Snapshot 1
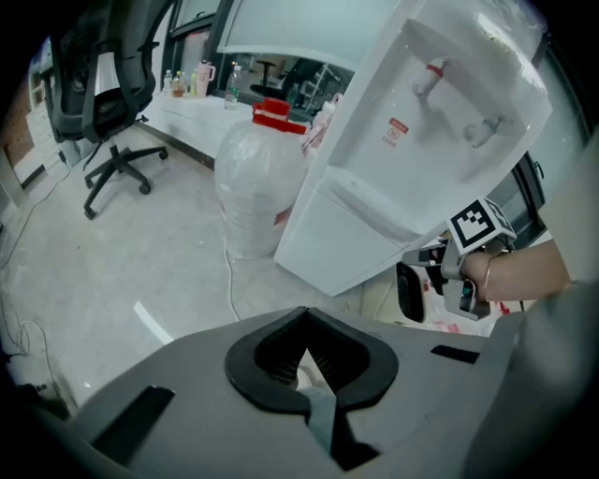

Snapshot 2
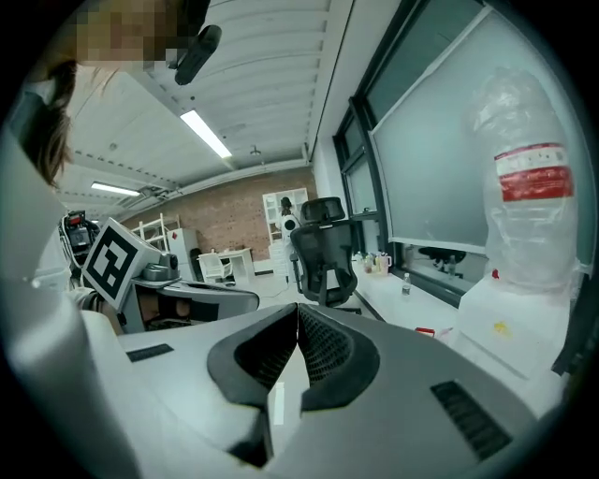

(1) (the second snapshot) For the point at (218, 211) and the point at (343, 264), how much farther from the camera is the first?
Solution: 212.3 cm.
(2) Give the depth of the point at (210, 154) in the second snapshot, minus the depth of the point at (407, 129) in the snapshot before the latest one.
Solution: 216.5 cm.
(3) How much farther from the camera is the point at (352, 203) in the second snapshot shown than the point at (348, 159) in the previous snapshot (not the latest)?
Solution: 201.5 cm.
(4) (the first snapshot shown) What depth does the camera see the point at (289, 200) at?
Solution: 39.3 cm.
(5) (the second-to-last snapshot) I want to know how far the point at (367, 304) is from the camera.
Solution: 55.1 cm.
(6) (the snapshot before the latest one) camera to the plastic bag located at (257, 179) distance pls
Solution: 28.3 cm.
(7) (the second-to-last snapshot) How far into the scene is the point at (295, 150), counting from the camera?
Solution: 31.4 cm.
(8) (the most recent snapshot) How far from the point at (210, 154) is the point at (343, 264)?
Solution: 311.8 cm.
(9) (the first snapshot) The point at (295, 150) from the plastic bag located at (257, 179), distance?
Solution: 12.2 cm.
